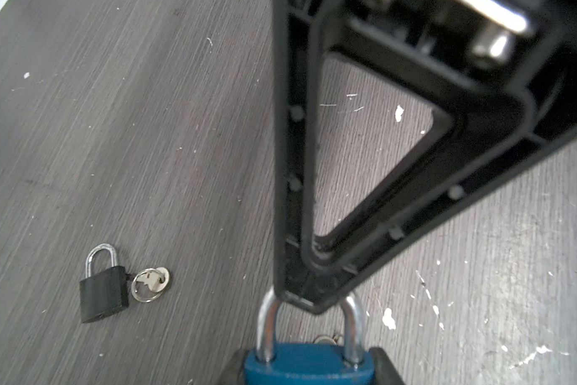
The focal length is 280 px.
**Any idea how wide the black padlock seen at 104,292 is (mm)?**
35 mm

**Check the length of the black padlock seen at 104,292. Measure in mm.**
53 mm

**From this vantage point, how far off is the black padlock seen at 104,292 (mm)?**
199 mm

